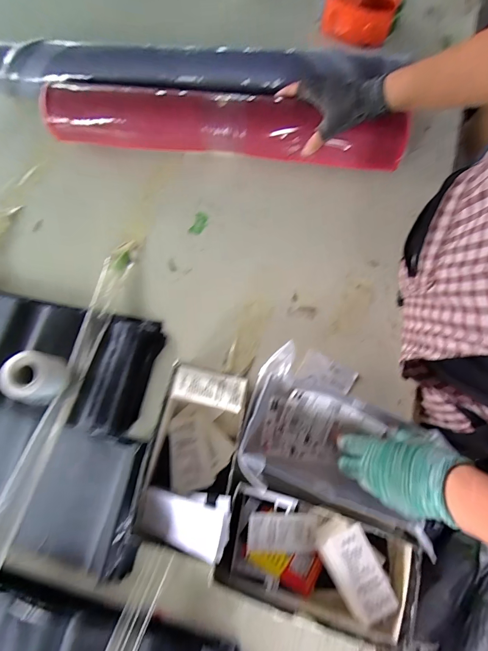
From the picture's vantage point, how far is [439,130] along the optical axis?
0.55 metres

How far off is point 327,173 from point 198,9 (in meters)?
0.49

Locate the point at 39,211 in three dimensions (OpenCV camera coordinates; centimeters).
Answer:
(-34.1, -19.0, 52.5)

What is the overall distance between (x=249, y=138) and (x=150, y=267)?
0.26m

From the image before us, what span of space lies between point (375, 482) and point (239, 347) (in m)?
0.24

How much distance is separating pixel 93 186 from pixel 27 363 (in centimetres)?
30.5

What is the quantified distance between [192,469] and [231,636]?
19.8 centimetres

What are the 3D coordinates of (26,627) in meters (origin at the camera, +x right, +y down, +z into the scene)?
(-0.243, 0.338, 0.353)

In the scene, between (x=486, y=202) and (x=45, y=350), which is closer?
(x=486, y=202)

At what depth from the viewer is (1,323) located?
0.46m

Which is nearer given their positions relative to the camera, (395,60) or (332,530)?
(332,530)

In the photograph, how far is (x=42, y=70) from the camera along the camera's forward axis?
0.49m

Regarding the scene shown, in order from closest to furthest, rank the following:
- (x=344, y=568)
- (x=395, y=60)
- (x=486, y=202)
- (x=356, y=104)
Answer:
(x=486, y=202), (x=344, y=568), (x=356, y=104), (x=395, y=60)

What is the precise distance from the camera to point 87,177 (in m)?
0.52

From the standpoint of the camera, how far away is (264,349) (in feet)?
1.55

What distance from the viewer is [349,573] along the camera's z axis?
35.9cm

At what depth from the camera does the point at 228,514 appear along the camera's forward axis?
0.36m

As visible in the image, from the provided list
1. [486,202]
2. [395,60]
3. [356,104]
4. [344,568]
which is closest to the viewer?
[486,202]

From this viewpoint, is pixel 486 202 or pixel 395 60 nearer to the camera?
pixel 486 202

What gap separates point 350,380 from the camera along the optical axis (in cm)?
45.3

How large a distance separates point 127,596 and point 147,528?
88 mm

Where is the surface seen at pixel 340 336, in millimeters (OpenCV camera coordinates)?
(145, 16, 476)

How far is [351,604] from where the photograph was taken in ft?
1.15
